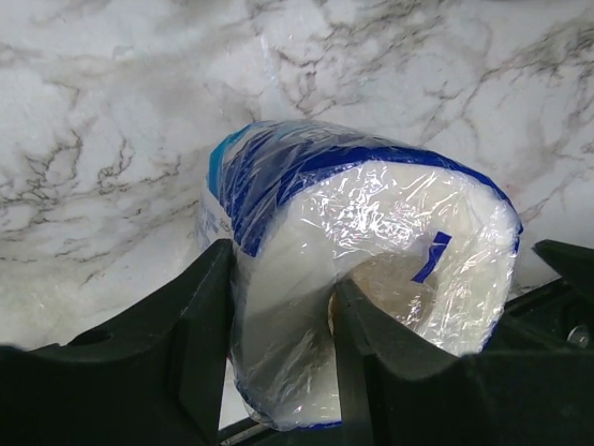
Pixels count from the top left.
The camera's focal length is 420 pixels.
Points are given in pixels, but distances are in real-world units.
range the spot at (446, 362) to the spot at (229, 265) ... 80 mm
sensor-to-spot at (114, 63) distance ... 239 mm
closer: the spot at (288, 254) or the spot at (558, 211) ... The spot at (288, 254)
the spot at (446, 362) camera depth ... 69 mm
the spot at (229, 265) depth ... 133 mm
